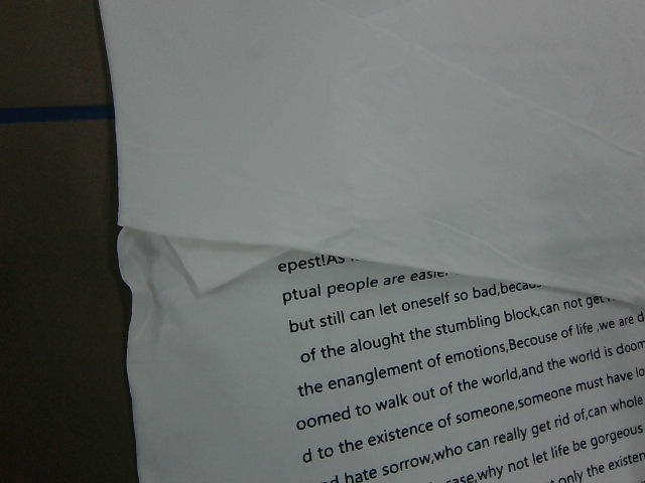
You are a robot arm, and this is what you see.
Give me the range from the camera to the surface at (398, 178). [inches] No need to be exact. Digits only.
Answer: 14
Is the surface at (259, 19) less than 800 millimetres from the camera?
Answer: Yes
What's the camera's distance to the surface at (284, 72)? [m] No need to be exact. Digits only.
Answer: 0.35
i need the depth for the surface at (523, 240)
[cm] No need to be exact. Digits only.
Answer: 38
